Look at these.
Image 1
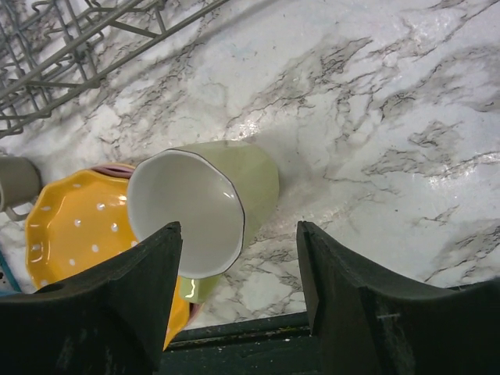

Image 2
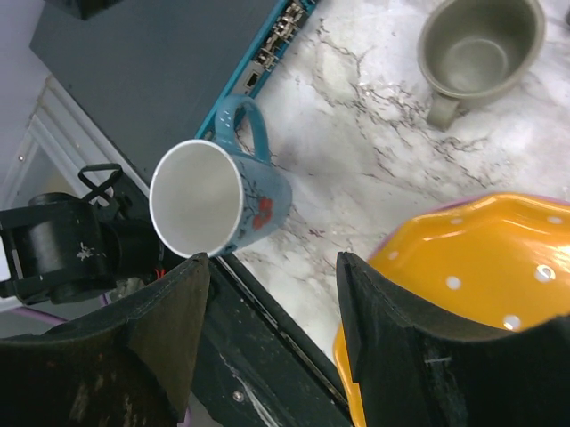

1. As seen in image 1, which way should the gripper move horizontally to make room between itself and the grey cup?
right
